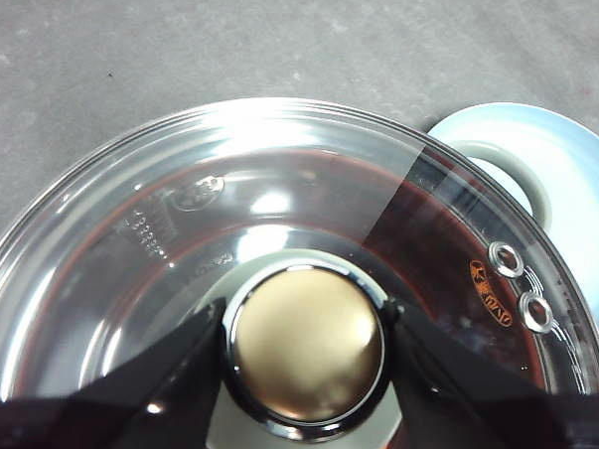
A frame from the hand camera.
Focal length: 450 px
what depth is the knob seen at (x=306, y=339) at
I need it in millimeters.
112mm.
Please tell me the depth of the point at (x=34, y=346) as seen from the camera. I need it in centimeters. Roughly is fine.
18cm.
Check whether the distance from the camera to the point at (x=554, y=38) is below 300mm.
No.
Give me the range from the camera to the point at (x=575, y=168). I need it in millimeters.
387mm.
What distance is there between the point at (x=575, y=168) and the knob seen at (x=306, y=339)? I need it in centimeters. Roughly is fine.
37cm.
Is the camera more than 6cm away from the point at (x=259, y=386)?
Yes.
